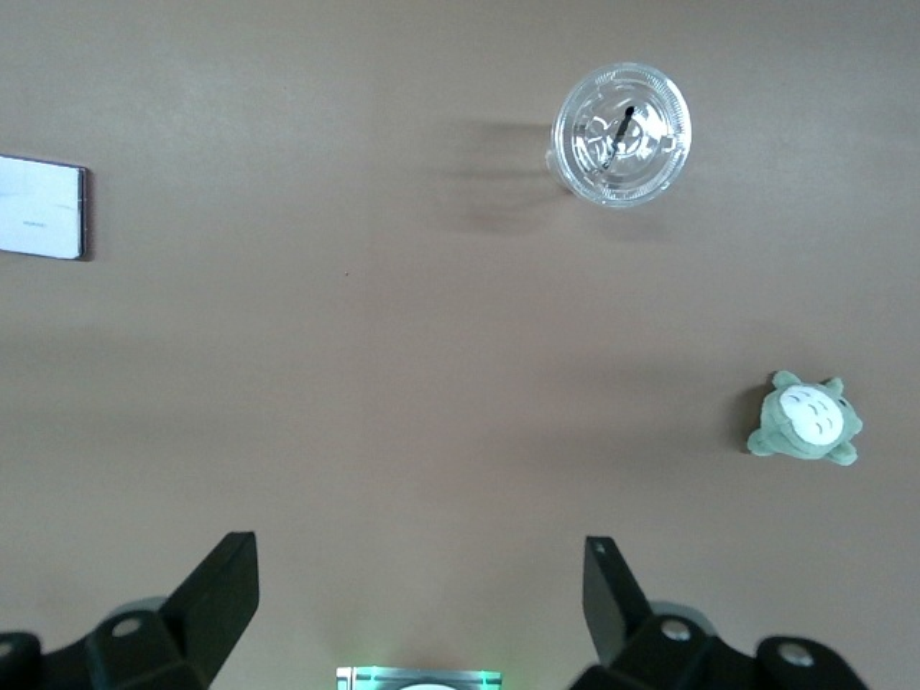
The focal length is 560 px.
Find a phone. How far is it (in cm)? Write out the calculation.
Location: (39, 209)
Endpoints: (44, 161), (44, 256)
Size in the image = 256 - 161 = 95 px
Actual size: about 8.6 cm
Depth = focal length * actual size / size in the image = 560 * 8.6 / 95 = 50.7 cm
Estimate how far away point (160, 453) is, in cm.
58.4
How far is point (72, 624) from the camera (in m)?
0.628
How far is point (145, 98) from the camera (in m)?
0.505
